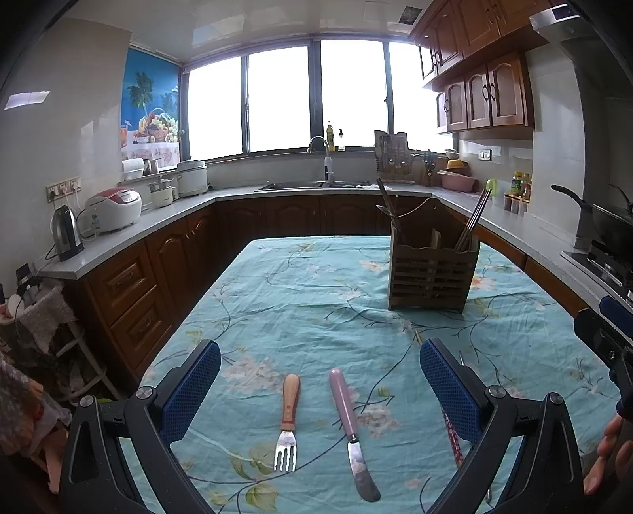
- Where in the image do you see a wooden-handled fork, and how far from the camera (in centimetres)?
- (x=288, y=423), 22 cm
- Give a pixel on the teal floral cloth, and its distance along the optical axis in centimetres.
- (x=317, y=301), 44 cm
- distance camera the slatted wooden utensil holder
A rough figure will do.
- It's roughly 37 cm from the lens.
